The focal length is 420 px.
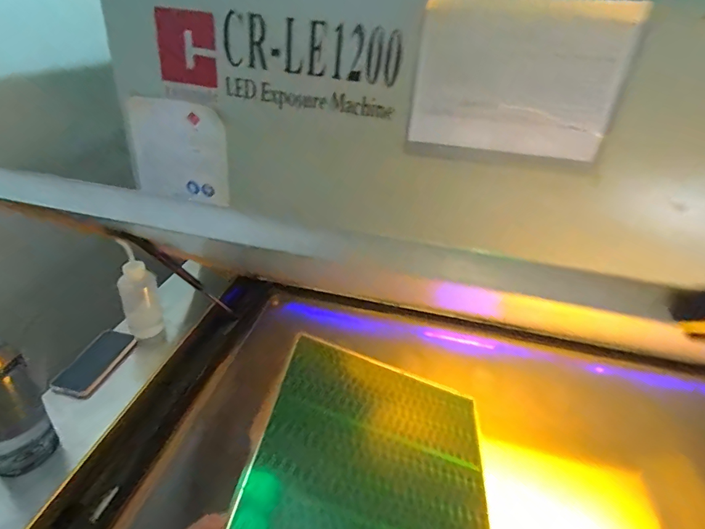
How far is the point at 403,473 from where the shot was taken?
68.1 centimetres

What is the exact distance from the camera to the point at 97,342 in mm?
810

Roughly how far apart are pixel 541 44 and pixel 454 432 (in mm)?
671

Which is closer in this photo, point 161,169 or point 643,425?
point 161,169

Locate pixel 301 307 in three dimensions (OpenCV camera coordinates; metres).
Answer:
(-0.132, 0.111, 1.071)

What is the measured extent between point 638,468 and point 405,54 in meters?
1.181

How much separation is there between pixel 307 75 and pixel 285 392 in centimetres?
53.9

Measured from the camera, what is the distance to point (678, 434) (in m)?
1.079

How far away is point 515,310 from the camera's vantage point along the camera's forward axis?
1.176m

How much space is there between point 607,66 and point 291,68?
48.8cm

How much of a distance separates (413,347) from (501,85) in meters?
0.771

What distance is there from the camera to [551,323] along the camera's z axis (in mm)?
1174

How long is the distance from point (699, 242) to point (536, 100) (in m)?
0.391

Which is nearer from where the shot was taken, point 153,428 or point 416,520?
point 416,520

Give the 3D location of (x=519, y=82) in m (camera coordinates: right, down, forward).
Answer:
(0.266, -0.290, 0.677)

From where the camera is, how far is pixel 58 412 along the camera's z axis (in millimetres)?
705

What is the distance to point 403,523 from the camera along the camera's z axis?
2.034ft

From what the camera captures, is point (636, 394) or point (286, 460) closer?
point (286, 460)

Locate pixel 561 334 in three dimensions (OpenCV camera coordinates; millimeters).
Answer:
(577, 195, 1175)

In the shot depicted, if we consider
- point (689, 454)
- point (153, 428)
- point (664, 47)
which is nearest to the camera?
point (664, 47)

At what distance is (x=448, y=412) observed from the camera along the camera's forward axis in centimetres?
81.9

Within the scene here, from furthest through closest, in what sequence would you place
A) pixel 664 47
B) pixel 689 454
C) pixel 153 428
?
pixel 689 454, pixel 153 428, pixel 664 47

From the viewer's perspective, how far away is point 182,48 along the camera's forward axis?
0.709m
